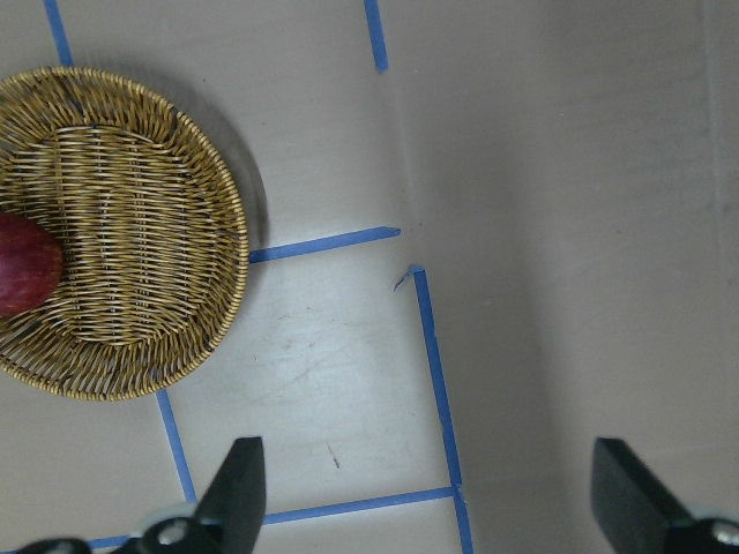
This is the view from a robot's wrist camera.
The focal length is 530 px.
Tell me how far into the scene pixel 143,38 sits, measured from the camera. 40.4 cm.
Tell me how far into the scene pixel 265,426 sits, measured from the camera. 46.3 cm.
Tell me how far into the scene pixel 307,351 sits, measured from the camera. 44.8 cm.
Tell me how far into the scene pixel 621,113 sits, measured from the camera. 40.4 cm.
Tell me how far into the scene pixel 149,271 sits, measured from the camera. 43.5 cm.
